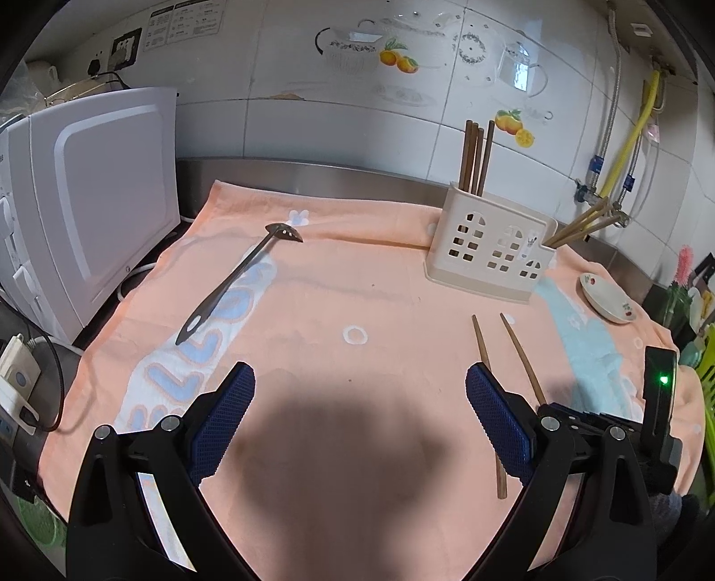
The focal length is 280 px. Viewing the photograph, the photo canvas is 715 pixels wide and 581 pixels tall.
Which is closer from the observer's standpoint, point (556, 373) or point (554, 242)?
point (556, 373)

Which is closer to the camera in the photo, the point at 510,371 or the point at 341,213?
the point at 510,371

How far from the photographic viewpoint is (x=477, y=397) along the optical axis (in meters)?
0.098

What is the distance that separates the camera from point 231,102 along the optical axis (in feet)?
1.146

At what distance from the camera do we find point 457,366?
0.901ft

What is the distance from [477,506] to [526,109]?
0.596 m

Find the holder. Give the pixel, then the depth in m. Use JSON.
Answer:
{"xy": [486, 254], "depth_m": 0.362}

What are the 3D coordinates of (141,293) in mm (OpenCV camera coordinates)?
(-261, 6, 253)

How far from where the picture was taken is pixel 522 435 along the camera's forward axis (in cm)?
6.2

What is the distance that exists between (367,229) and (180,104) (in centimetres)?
42.5

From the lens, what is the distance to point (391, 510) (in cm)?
14.9

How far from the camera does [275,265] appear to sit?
1.151 feet

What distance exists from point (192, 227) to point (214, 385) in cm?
31.4

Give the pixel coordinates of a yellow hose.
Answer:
(625, 147)

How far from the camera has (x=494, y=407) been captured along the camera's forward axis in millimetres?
83

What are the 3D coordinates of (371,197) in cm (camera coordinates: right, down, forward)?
(1.9, -15.5, 44.9)

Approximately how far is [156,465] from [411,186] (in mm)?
474

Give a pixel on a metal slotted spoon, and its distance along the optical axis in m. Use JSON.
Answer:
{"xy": [224, 286], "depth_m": 0.290}

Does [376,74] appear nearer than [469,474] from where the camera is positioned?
No

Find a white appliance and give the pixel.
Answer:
(89, 210)

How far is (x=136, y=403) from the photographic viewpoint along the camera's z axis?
16.4 centimetres
